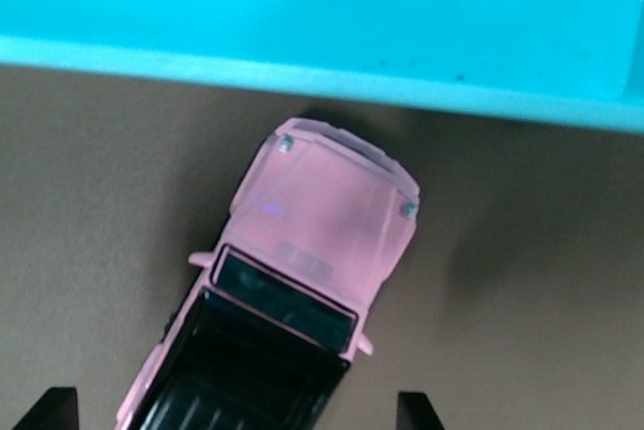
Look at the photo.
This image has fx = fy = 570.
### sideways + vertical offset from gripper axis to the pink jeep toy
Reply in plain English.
3 mm left and 9 mm up to line up with the pink jeep toy.

